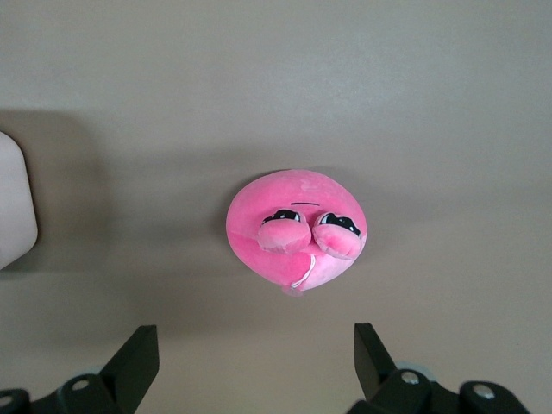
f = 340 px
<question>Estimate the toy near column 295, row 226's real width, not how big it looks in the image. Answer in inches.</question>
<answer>6</answer>
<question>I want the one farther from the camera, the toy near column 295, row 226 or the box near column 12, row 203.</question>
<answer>box</answer>
